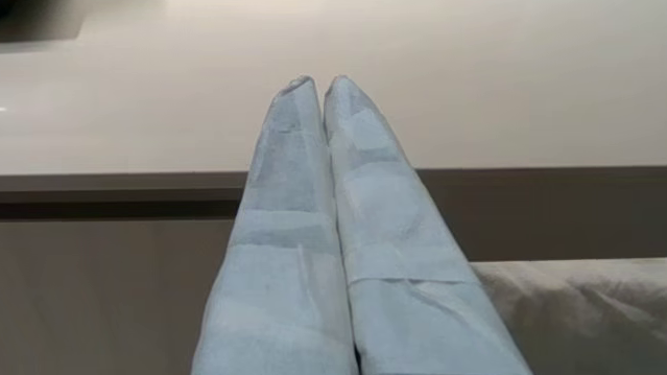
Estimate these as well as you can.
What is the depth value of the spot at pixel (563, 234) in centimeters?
47.4 cm from the camera.
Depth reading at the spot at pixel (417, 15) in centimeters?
The camera is 53.4 cm from the spot at pixel (417, 15).
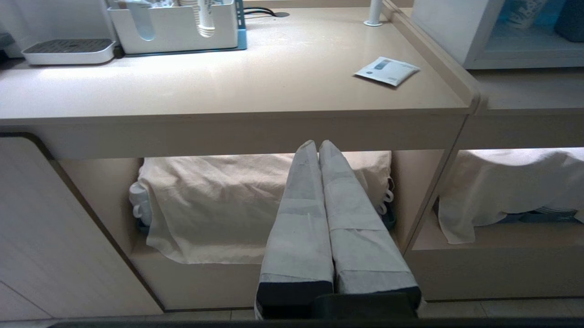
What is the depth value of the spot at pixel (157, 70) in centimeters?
65.7 cm from the camera.
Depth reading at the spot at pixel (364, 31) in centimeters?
The camera is 84.4 cm from the spot at pixel (364, 31).
